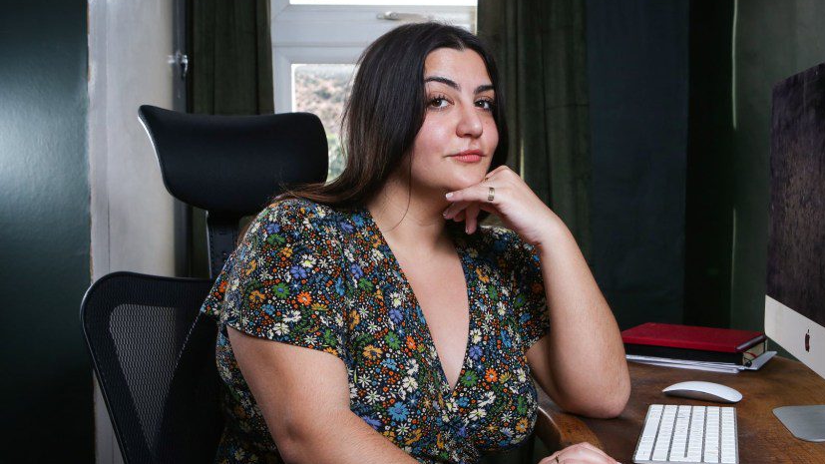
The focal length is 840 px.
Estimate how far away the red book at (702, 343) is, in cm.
170.2
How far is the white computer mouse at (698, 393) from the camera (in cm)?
137.7
